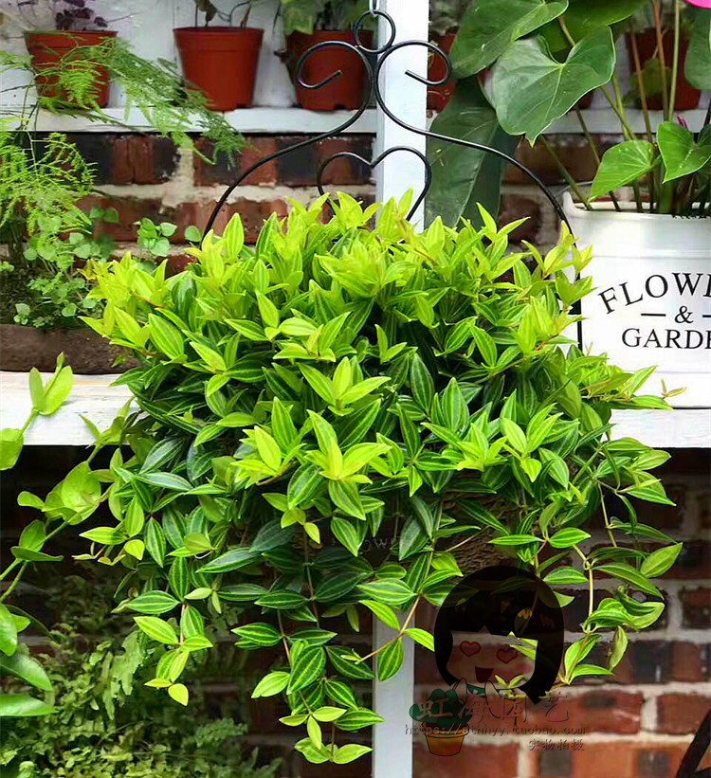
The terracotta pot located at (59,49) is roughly 0.11 m across.
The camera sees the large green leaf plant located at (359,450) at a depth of 1.28 m.
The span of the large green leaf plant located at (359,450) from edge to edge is 0.63 m.
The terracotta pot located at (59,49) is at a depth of 1.73 m.
